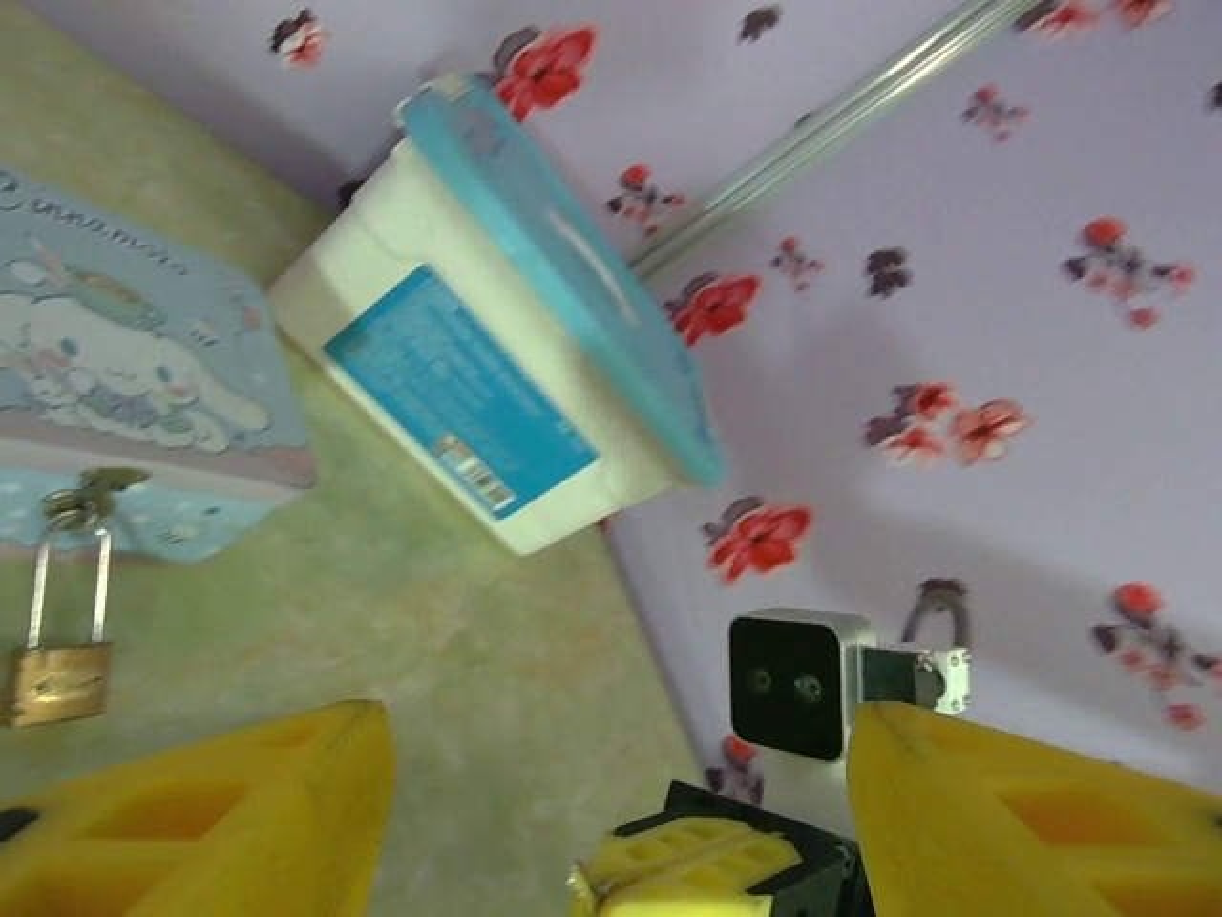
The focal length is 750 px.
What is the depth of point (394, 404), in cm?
52.9
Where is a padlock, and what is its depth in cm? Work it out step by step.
Position in the image: (58, 679)
Opposite edges: (56, 721), (77, 508)
Size in the image = √((77 - 56)² + (721 - 508)²) = 214 px
True size ≈ 7.3 cm
Distance = focal length × true size / size in the image = 750 × 7.3 / 214 = 25.6 cm
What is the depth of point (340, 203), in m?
0.690
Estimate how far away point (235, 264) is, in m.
0.509
